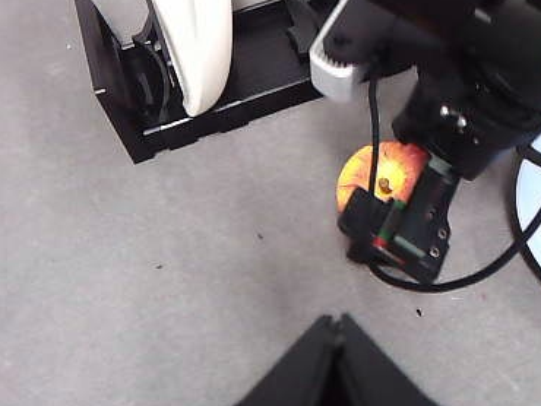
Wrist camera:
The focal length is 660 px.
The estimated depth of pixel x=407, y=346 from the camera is 15.9 in.
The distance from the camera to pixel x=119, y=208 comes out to 19.9 in.
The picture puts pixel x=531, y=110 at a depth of 11.1 in.
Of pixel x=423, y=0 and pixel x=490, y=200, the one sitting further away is pixel x=490, y=200.
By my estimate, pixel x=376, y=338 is 16.2 in from the camera.
